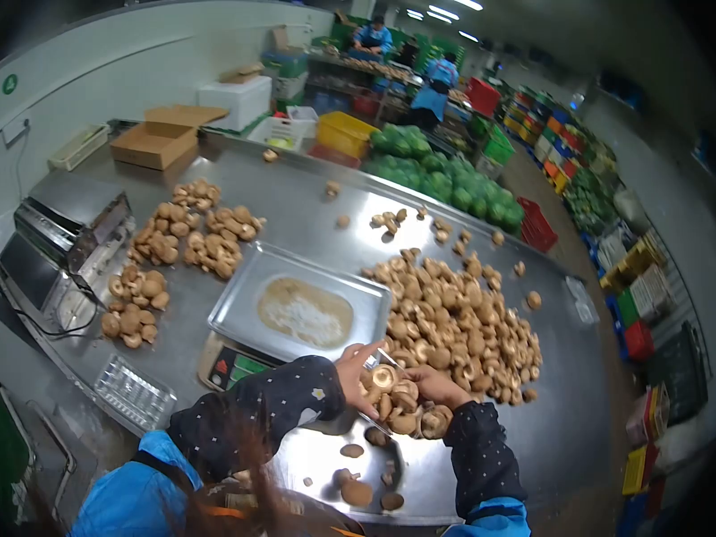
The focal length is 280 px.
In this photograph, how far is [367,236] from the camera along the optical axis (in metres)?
0.932

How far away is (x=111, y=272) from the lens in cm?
52.3

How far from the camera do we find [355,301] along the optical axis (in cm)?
60.9

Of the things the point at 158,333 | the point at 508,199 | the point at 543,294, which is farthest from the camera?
the point at 508,199

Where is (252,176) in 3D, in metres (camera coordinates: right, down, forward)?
(-0.421, -0.372, 1.007)

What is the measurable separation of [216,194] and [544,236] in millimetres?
2939

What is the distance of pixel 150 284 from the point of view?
1.701 feet

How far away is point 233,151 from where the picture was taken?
1.033 m

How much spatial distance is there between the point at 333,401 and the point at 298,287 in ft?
1.044

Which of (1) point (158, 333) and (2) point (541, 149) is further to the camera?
(2) point (541, 149)

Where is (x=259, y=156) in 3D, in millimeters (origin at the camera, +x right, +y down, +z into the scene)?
(-411, -472, 1041)

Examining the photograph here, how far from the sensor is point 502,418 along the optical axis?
1.971 feet

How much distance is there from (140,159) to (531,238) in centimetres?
301.0

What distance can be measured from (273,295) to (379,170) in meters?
1.833

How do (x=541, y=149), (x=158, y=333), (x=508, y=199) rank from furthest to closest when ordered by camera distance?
(x=541, y=149)
(x=508, y=199)
(x=158, y=333)

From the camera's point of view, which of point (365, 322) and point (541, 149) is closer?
point (365, 322)

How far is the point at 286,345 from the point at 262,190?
0.680 m

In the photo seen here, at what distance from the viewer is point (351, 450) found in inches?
18.98

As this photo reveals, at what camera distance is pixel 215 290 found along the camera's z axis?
62.9 centimetres

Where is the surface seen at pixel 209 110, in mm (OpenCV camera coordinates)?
(-728, -793, 1062)

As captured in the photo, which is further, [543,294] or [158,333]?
[543,294]

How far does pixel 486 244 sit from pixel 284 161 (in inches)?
37.78

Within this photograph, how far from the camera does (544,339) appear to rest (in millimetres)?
838
